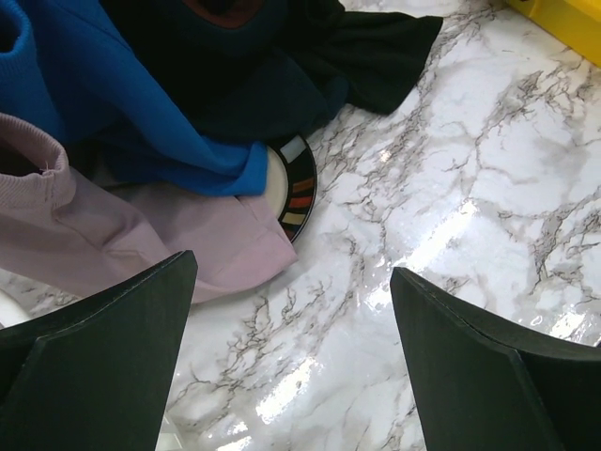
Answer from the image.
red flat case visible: 0
